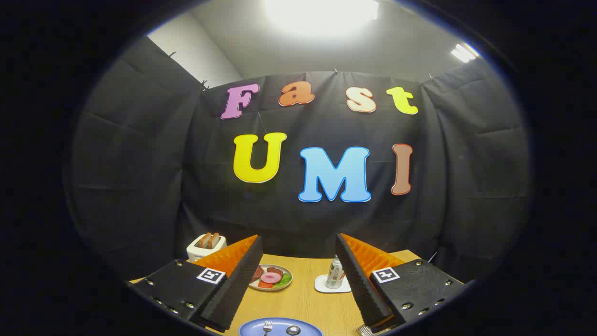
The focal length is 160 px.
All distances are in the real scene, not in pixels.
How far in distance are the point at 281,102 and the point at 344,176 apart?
0.596m

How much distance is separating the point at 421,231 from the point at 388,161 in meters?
0.495

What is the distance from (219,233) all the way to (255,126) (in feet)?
2.500

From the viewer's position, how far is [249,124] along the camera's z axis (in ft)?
2.824

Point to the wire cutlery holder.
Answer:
[366, 330]

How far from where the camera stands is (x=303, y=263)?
61.2cm

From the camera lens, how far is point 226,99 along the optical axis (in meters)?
0.928

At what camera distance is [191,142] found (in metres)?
0.895

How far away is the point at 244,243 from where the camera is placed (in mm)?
115

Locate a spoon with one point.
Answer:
(293, 330)

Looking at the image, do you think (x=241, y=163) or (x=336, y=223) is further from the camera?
(x=241, y=163)

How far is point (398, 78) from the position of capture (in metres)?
0.756

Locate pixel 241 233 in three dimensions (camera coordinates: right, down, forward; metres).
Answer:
(-0.322, 0.409, 0.770)

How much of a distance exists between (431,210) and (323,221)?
0.614m

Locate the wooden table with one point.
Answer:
(302,299)

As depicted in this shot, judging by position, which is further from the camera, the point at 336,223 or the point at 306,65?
the point at 306,65

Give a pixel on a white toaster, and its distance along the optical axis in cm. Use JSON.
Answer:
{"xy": [206, 245], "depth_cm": 44.5}

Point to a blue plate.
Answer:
(249,329)

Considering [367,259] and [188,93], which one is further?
[188,93]

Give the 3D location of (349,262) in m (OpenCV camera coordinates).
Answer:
(0.037, 0.079, 0.091)

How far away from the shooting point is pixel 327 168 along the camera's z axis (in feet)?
2.429

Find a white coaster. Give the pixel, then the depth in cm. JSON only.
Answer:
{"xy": [327, 286], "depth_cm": 40.8}

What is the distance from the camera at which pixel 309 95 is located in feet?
2.732
